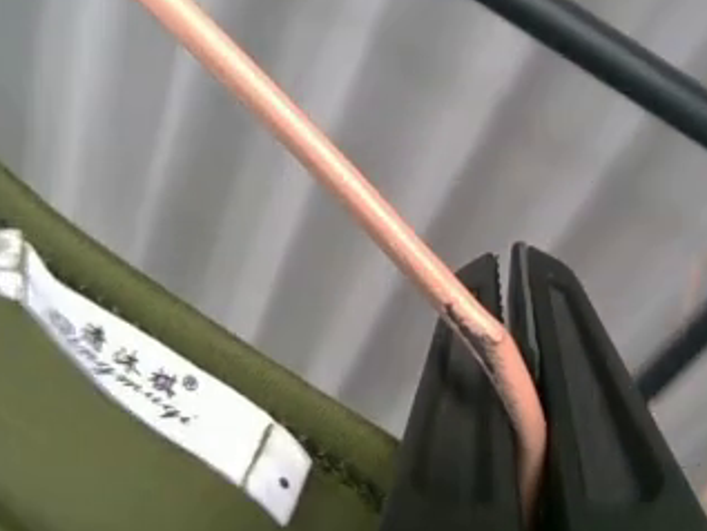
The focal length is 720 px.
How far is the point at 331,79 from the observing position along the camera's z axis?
110.2cm

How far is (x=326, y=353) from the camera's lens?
4.571 ft

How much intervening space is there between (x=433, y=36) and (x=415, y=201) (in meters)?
0.254

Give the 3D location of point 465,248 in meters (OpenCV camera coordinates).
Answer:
(0.177, -0.026, 1.126)

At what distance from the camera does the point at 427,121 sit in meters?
1.076

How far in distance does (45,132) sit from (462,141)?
79.6 centimetres

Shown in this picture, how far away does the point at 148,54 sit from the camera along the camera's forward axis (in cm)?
121.3

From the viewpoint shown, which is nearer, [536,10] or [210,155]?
[536,10]

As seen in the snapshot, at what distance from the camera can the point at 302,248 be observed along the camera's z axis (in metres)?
1.286

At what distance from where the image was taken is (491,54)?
38.45 inches

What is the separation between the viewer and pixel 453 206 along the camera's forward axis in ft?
3.649

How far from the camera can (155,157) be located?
4.357ft

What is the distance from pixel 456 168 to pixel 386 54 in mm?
190

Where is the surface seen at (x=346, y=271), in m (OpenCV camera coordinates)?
(-0.008, 0.011, 1.300)

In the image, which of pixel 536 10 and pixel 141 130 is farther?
pixel 141 130

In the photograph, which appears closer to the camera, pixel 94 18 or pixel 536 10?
pixel 536 10

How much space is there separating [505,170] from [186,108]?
52.3 centimetres

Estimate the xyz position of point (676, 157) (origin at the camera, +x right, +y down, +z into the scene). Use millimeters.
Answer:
(448, -151, 957)

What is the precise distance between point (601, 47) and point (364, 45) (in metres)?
0.779

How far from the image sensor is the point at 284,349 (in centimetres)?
144.7

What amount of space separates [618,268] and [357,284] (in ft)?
1.485
